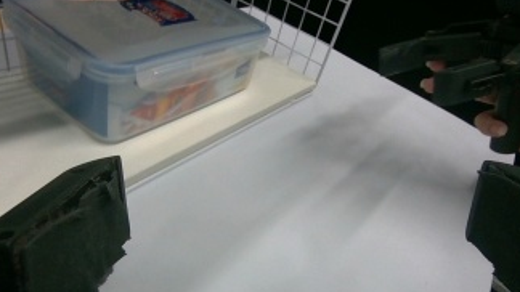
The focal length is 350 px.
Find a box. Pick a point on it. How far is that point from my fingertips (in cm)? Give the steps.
Where the fingertips would meet: pixel (294, 182), depth ≈ 11.4 cm
Box: pixel (140, 50), depth ≈ 23.3 cm
Ahead = object depth − fingertip depth = 23.3 − 11.4 = 11.9 cm
Right of the fingertips ≈ -9.3 cm
Down from the fingertips ≈ -8.0 cm
Straight-line distance = √(ahead² + right² + down²) = √(11.9² + (-9.3)² + (-8.0)²) = 17.1 cm
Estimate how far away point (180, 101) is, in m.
0.288
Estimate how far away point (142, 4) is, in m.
0.290
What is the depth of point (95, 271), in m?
0.070
